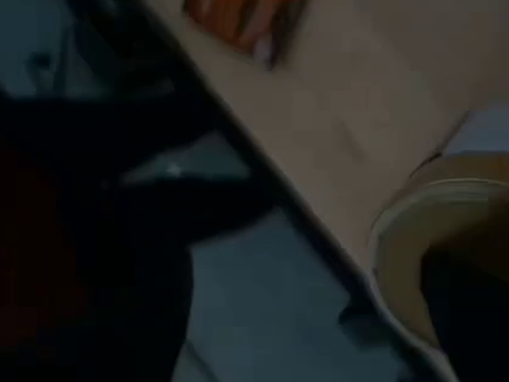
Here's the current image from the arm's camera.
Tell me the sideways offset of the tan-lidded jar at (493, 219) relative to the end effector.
1.5 inches right
